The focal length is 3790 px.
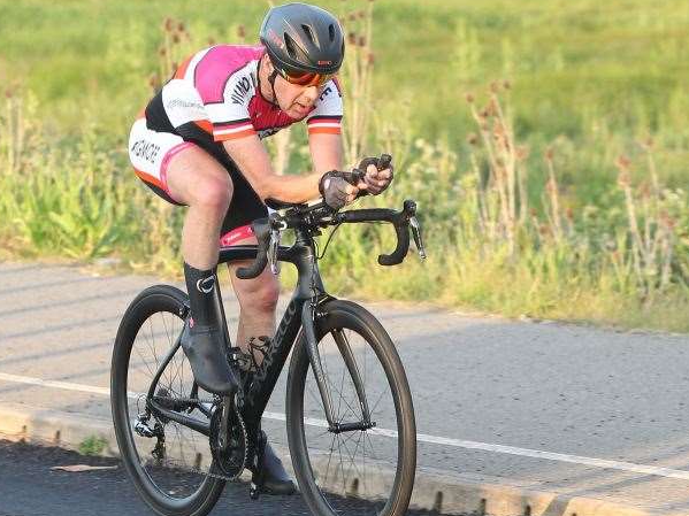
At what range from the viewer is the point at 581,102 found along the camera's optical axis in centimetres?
5335

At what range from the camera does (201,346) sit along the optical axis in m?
13.2

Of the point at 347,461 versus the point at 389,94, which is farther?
the point at 389,94

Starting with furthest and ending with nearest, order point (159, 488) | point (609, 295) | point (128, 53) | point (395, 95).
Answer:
point (128, 53) > point (395, 95) > point (609, 295) > point (159, 488)

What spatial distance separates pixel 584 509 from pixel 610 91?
140 feet

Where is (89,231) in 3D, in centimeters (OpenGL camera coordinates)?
(-167, 17, -2483)

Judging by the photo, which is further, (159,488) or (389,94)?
(389,94)

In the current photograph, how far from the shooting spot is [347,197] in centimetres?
1181

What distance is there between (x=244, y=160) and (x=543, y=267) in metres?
9.55

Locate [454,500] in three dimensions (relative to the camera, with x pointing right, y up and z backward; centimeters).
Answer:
(40, -87, -1364)

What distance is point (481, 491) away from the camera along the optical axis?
13.5 m

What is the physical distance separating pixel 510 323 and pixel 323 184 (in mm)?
8386

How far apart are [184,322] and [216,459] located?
62 cm

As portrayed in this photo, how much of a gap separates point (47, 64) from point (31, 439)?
56.7 metres

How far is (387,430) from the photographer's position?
491 inches

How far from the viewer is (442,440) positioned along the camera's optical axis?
15.1 metres

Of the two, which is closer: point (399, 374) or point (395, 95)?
point (399, 374)

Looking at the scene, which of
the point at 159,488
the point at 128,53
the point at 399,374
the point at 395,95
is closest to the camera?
the point at 399,374

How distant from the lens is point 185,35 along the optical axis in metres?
26.4

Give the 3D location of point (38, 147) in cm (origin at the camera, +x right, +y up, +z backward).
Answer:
(-230, 83, -2845)

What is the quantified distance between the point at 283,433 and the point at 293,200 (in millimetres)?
3253

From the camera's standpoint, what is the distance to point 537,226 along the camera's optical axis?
22.3 meters

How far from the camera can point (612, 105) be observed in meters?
52.4
